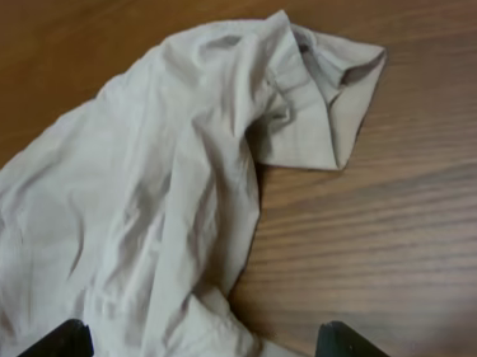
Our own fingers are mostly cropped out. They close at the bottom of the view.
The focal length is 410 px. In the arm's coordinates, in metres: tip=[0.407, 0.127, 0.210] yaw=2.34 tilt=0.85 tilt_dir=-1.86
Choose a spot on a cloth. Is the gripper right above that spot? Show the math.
Cloth: pixel (275, 112)
Spot straight below the gripper: (361, 324)
Error right in the picture ~ -0.042 m
Error up in the picture ~ 0.152 m
Picture right, in the arm's axes = (cos(yaw), sin(yaw)) = (cos(2.34), sin(2.34)) = (-0.696, 0.718)
Picture up, in the arm's axes = (-sin(yaw), cos(yaw)) = (-0.718, -0.696)
Move = error right * picture right + error up * picture up = -0.042 * (-0.696, 0.718) + 0.152 * (-0.718, -0.696) = (-0.080, -0.136) m
New position = tip + move = (0.407, 0.127) + (-0.080, -0.136) = (0.327, -0.009) m
Length of the move = sqrt((-0.080)**2 + (-0.136)**2) = 0.158 m
Lined up (within 0.02 m)? 0.158 >= 0.02, so no
